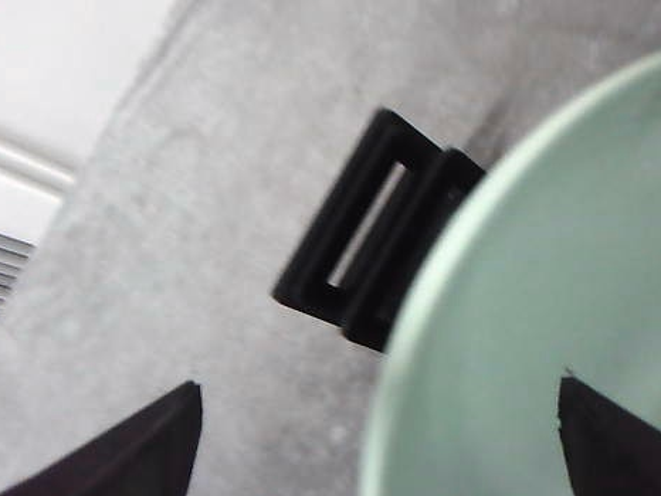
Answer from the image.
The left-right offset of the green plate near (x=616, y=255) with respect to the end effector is 0.065 meters right.
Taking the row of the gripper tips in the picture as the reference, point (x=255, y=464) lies below it.
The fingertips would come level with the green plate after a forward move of 0.062 meters.
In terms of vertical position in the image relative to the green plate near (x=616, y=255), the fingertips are further down.
